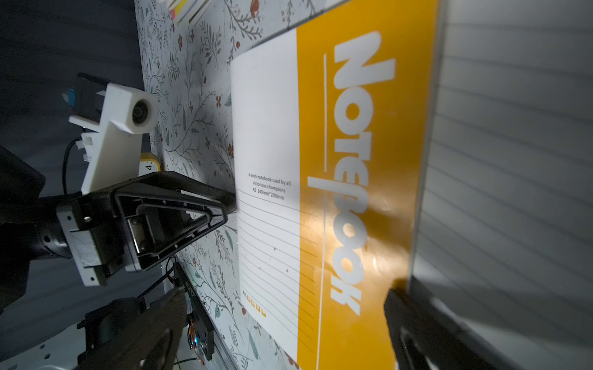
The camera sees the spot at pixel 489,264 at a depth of 3 in.
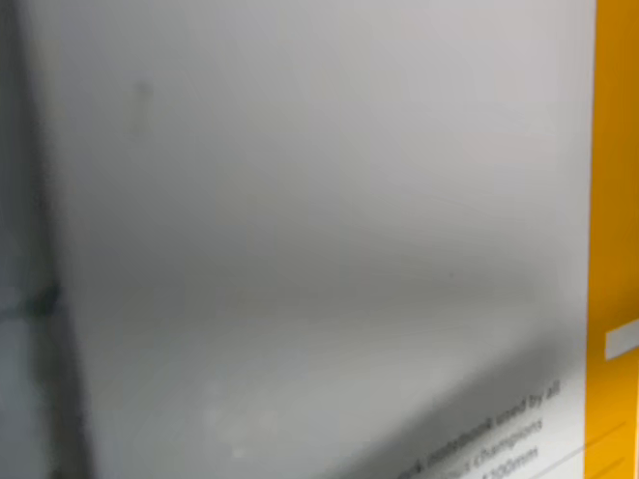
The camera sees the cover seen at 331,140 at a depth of 3 in.
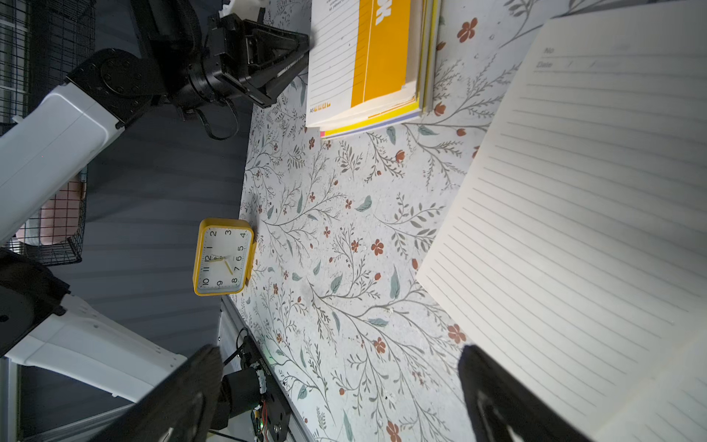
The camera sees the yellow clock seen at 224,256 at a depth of 20 in.
